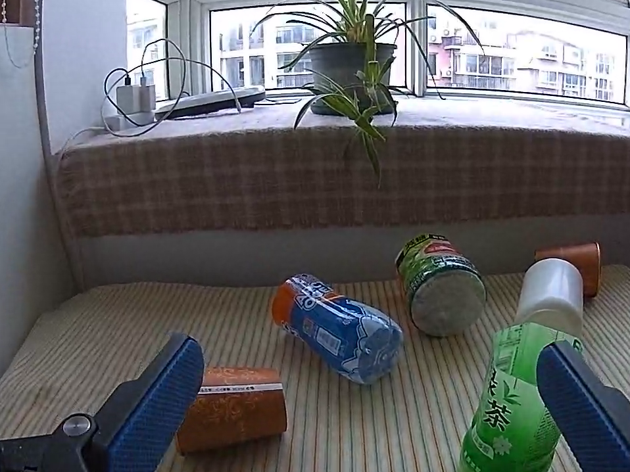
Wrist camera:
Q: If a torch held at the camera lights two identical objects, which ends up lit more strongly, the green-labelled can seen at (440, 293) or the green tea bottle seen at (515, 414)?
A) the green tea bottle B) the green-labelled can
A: A)
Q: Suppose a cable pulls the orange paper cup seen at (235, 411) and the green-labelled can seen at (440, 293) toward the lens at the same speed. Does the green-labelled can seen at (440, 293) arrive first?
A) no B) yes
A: A)
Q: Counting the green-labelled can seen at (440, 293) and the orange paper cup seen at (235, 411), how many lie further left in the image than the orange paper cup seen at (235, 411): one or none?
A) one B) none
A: B)
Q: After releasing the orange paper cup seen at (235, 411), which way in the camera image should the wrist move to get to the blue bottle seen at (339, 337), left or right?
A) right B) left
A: A)
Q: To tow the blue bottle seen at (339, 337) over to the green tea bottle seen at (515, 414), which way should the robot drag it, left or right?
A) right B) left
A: A)
